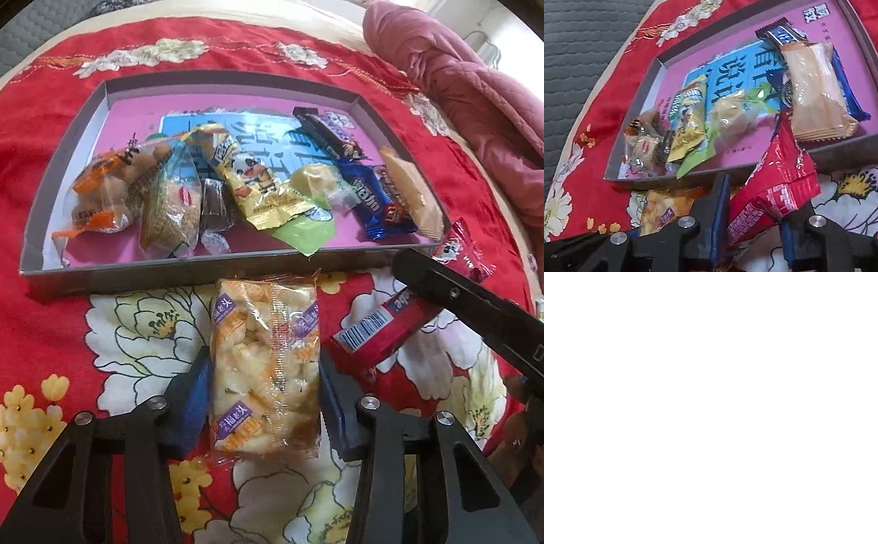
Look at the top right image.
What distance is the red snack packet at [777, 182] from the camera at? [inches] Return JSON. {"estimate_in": 3.2}
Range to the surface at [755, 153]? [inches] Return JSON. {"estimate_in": 6.9}
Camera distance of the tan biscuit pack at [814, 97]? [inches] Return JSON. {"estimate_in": 4.4}
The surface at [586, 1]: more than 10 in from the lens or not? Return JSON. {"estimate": true}
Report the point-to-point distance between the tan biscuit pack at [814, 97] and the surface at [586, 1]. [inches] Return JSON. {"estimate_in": 39.0}
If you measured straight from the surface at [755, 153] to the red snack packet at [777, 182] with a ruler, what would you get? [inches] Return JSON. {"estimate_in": 3.7}
